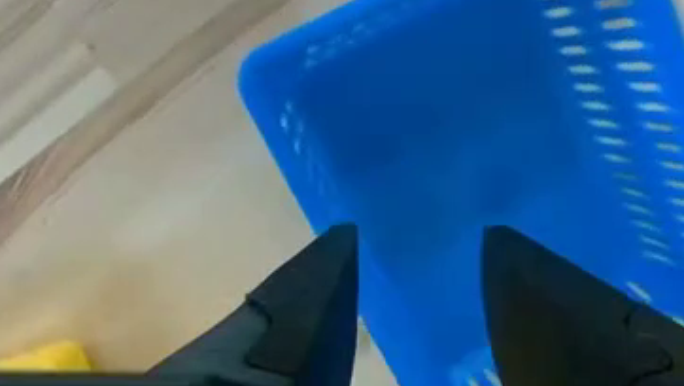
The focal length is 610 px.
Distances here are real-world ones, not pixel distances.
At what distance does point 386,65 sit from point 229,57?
0.05m

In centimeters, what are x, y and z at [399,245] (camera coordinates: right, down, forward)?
(2.1, 1.8, 21.8)

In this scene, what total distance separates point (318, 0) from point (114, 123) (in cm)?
7.8

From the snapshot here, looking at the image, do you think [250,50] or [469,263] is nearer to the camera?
[250,50]

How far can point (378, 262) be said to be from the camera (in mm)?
217

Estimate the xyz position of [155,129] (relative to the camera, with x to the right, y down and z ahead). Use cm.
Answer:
(-6.1, -2.1, 20.5)

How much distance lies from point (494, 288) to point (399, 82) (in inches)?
4.81

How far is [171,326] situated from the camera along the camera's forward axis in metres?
0.22

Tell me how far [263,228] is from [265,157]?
0.98 inches

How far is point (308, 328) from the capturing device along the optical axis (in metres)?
0.07

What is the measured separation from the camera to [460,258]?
22.4 centimetres

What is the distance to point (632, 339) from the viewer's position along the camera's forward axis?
0.214 feet

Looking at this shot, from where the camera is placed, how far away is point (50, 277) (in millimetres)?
210

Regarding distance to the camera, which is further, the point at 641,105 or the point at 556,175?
the point at 556,175

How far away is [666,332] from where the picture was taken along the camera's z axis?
0.219 feet

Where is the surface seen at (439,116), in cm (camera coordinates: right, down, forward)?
(3.4, -2.7, 21.2)

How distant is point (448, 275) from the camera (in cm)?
22.4

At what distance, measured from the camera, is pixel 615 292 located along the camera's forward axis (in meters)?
0.08

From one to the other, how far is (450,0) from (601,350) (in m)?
0.16
